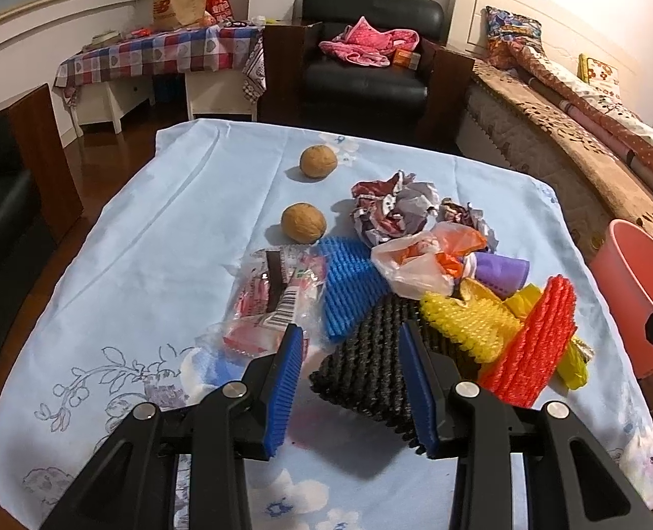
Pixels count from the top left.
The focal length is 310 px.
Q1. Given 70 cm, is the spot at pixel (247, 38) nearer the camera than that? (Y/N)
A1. N

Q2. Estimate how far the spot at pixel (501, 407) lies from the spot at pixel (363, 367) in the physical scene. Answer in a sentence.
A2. A straight line from the spot at pixel (363, 367) to the spot at pixel (501, 407) would be 8.4 cm long.

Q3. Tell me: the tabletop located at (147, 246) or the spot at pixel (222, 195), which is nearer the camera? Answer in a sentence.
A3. Comparing the tabletop located at (147, 246) with the spot at pixel (222, 195), the nearer to the camera is the tabletop located at (147, 246).

